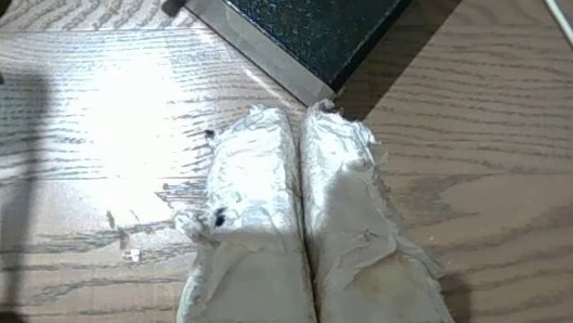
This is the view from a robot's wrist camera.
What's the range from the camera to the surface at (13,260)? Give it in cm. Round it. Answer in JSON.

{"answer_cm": 60}

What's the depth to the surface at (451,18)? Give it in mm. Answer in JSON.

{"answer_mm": 629}

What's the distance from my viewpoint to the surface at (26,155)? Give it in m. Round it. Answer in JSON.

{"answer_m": 0.61}

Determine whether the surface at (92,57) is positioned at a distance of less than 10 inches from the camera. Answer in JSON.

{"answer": false}

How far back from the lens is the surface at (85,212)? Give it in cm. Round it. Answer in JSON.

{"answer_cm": 61}

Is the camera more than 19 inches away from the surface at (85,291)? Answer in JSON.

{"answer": true}

